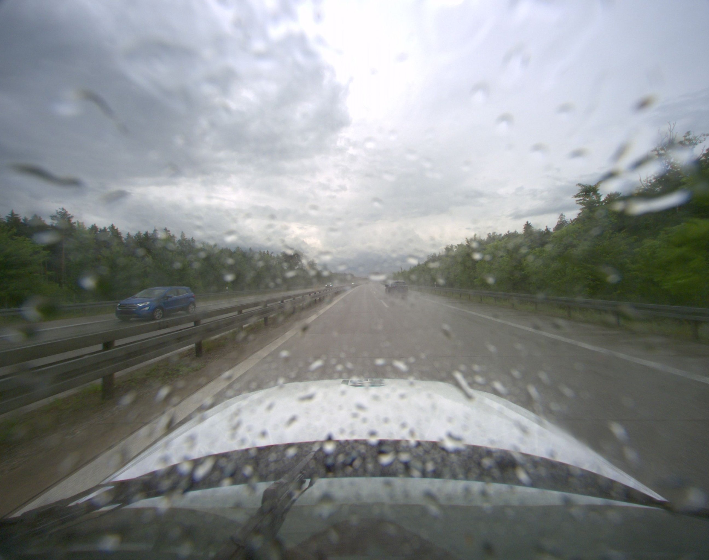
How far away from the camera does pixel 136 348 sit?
3817 millimetres

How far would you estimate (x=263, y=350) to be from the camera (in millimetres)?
5999

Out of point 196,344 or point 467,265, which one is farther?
point 467,265

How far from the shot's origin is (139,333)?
4195 millimetres

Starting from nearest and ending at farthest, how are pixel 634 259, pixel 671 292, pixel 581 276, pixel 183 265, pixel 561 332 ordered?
pixel 561 332
pixel 671 292
pixel 634 259
pixel 581 276
pixel 183 265

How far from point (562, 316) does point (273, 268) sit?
5136cm

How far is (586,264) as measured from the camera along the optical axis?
43.5 ft

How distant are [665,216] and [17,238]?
52805mm

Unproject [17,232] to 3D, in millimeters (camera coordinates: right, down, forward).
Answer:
(-18617, -2463, 14430)

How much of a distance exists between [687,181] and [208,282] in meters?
38.3

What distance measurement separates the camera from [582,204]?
13136 mm

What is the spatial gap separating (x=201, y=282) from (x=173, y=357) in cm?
3060

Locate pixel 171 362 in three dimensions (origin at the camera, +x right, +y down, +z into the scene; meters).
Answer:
(-3.92, 1.73, 5.54)

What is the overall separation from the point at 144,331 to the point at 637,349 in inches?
369

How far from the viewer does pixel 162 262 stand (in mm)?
25509

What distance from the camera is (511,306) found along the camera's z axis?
14.4 metres

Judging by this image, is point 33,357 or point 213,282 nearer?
point 33,357

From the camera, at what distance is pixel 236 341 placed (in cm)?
707

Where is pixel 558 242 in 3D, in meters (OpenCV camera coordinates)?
(11.40, -2.00, 15.16)

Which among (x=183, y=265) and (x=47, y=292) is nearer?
(x=47, y=292)

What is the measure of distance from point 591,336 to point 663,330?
9.23 feet

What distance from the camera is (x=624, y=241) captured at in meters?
12.4

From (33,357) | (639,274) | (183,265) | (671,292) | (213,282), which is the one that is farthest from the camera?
(213,282)
